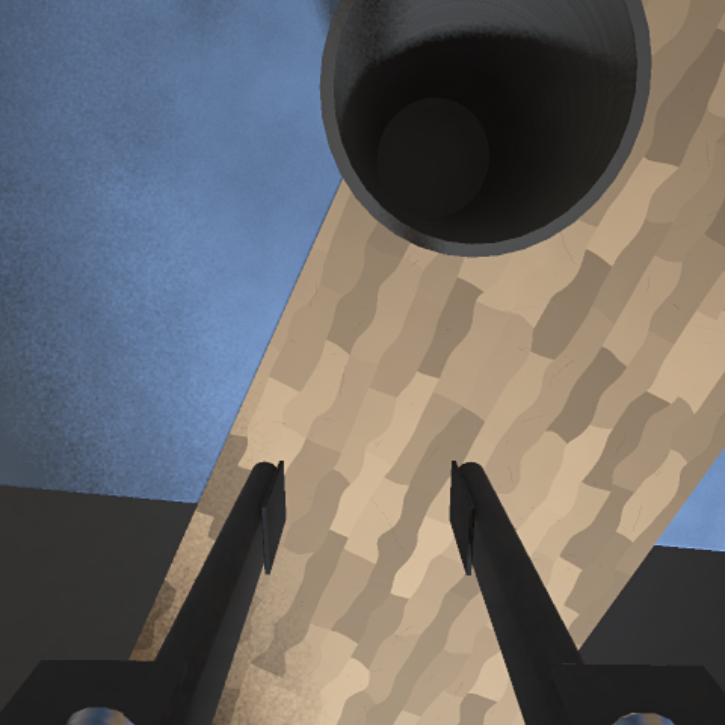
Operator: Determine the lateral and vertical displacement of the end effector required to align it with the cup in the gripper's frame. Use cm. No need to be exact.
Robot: 4 cm to the right and 10 cm up
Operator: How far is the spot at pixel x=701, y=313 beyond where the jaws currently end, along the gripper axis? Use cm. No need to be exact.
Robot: approx. 11 cm
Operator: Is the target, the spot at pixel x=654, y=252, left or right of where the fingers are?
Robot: right
